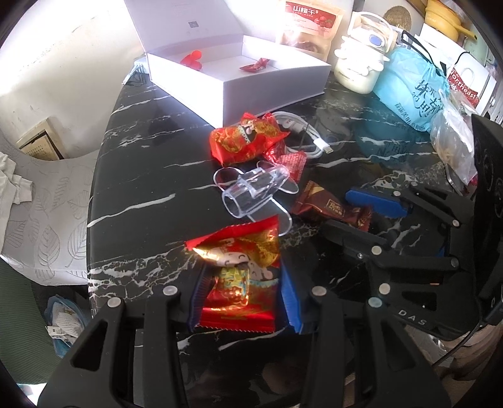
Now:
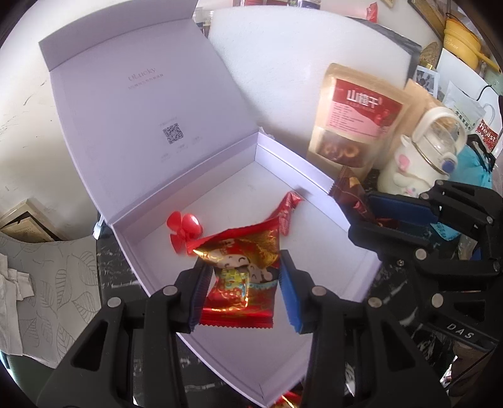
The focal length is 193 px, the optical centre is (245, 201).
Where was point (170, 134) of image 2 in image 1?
[191, 24]
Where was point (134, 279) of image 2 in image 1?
[148, 90]
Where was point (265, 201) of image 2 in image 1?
[245, 64]
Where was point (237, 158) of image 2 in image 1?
[229, 47]
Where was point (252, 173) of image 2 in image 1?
[239, 58]
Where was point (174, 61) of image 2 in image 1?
out of view
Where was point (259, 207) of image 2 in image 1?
[241, 66]
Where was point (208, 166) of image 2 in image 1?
[211, 43]
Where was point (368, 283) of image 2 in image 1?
[307, 66]
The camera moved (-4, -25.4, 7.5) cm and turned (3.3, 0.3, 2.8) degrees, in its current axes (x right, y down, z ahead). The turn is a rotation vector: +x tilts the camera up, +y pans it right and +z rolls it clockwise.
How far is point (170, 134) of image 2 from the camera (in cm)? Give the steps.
Match in image 1: (191, 24)
Lens distortion: too large to triangulate
Estimated depth ≈ 19.1 cm
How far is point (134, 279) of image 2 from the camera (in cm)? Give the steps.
Match in image 1: (148, 90)
Lens distortion: too large to triangulate
Estimated depth ≈ 18.7 cm
